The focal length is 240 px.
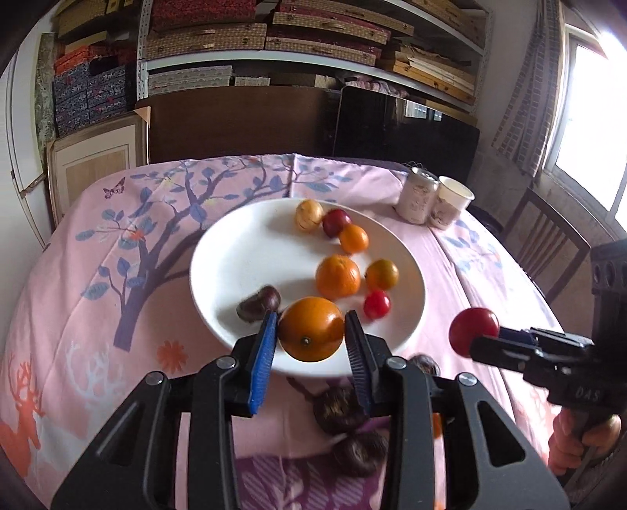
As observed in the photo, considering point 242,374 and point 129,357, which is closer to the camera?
point 242,374

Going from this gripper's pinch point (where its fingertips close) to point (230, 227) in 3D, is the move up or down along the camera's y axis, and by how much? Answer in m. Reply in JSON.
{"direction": "up", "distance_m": 0.072}

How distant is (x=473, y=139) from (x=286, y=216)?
1.45 metres

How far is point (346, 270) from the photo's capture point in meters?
0.23

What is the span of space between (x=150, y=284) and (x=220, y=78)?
3.362 feet

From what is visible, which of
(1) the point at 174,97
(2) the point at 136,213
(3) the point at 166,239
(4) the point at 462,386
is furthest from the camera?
(1) the point at 174,97

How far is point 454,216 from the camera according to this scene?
0.38 metres

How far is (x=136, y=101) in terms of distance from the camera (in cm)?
69.3

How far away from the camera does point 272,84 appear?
93.3 centimetres

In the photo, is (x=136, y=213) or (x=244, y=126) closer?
(x=136, y=213)

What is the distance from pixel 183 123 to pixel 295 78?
0.56 metres

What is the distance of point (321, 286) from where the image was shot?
237 millimetres

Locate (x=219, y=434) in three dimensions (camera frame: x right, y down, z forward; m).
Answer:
(-0.023, 0.045, 0.046)

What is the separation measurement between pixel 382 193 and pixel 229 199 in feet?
0.99

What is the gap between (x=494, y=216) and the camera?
1.19 m

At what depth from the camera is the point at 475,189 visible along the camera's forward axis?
1280 millimetres

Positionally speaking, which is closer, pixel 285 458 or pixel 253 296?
pixel 285 458

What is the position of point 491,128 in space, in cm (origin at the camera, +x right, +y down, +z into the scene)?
(113.0, -81.1, 101.6)

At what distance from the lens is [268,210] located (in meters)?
0.33

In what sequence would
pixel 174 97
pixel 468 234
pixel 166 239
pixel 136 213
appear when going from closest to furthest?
pixel 166 239 → pixel 136 213 → pixel 468 234 → pixel 174 97

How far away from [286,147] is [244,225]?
87.5 cm

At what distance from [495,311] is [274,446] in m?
0.33

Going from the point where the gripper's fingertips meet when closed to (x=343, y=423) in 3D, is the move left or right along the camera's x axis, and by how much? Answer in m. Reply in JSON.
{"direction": "right", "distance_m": 0.026}

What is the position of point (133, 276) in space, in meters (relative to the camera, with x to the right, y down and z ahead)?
(-0.214, 0.022, 0.235)

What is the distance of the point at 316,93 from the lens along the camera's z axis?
907 mm

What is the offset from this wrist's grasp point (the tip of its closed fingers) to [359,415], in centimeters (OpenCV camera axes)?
(3.9, 8.7, 2.5)

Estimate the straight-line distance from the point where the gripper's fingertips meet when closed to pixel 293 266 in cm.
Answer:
15.5
